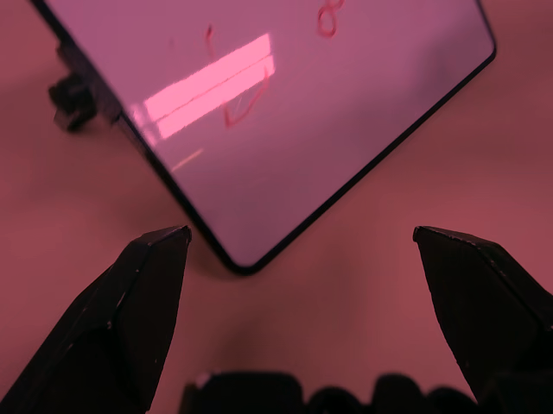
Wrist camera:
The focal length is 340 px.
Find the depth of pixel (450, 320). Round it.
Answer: 8 cm
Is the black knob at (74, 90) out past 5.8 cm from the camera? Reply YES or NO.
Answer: YES
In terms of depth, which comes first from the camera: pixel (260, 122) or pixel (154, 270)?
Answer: Pixel (154, 270)
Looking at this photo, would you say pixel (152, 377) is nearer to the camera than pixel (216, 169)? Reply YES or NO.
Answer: YES
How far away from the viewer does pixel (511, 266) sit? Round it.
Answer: 7 cm
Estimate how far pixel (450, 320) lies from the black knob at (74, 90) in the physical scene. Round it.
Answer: 15 cm
